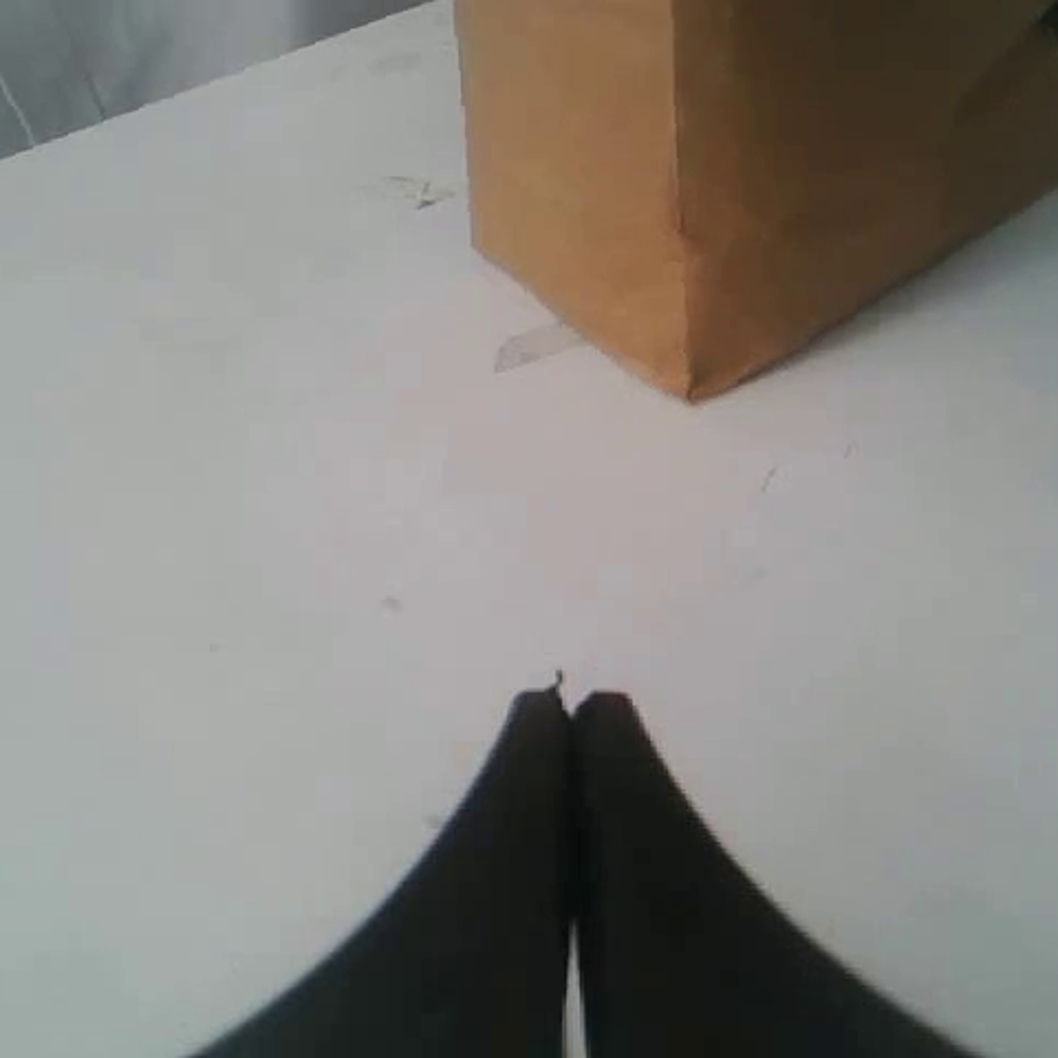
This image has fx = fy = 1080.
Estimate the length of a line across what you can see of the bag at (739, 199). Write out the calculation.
Real span ≈ 21.5 cm
Edge pixels: (472, 199), (1034, 199)
Apparent span = 1034 - 472 = 562 px
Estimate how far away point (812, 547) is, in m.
0.31
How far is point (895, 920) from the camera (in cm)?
22.7
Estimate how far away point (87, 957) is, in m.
0.26
